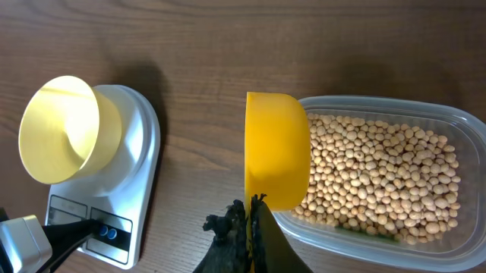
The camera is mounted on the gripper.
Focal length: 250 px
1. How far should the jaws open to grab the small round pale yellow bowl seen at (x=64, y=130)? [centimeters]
Approximately 11.6 centimeters.
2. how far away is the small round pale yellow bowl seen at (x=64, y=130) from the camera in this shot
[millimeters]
Approximately 316 millimeters.
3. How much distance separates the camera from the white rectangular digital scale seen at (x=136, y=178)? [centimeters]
Approximately 29.7 centimeters.
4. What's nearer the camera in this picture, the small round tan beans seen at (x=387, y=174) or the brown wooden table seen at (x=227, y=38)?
The small round tan beans.
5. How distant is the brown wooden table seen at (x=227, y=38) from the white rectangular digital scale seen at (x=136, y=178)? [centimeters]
Approximately 20.9 centimeters.
